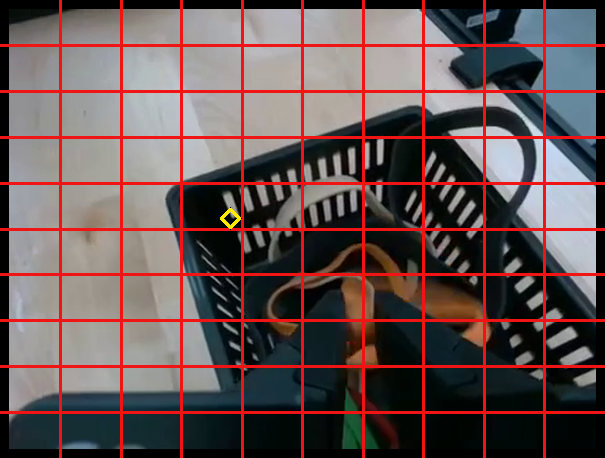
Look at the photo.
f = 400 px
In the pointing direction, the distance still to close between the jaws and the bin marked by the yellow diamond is 2.3 in.
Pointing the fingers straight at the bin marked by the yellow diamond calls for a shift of 1.8 in left and 0.2 in up.
